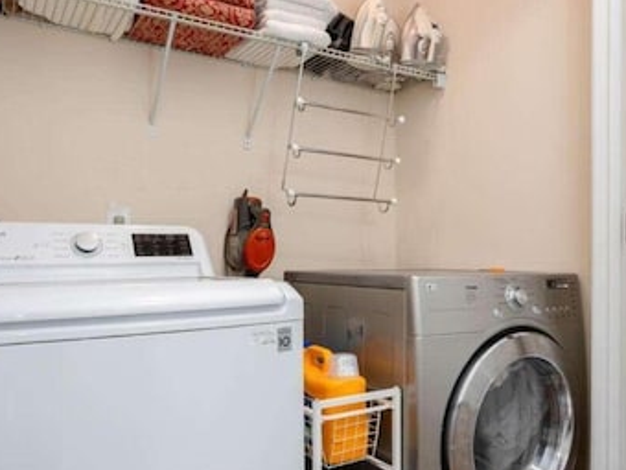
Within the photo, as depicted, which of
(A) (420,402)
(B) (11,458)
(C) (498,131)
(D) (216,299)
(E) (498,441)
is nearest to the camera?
(B) (11,458)

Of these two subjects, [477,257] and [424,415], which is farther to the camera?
[477,257]

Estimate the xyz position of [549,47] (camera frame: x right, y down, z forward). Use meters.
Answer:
(0.82, -0.64, 1.73)

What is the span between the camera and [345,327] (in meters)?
1.50

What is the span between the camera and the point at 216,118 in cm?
198

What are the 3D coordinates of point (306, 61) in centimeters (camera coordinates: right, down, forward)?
(-2, -68, 203)

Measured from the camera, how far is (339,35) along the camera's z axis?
196 cm

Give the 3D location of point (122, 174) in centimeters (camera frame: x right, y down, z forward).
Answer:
(-67, -21, 180)

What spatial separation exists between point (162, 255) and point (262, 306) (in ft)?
1.63

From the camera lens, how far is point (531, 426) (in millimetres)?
1508

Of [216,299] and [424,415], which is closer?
[216,299]

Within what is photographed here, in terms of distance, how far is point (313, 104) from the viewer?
2188 mm

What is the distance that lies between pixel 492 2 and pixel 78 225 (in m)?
1.69

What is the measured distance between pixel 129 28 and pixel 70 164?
490 millimetres

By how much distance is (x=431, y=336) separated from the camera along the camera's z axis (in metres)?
1.26

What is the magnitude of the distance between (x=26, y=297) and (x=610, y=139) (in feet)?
4.92

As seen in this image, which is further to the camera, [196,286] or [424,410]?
[424,410]

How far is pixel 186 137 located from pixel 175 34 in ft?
1.16

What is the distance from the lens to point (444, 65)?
6.97 feet

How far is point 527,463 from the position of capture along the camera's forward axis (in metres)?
1.49

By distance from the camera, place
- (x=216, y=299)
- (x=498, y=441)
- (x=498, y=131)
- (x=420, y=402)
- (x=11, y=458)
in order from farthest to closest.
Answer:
(x=498, y=131)
(x=498, y=441)
(x=420, y=402)
(x=216, y=299)
(x=11, y=458)

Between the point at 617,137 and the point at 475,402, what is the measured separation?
0.85 m

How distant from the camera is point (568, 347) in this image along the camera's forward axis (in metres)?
1.49
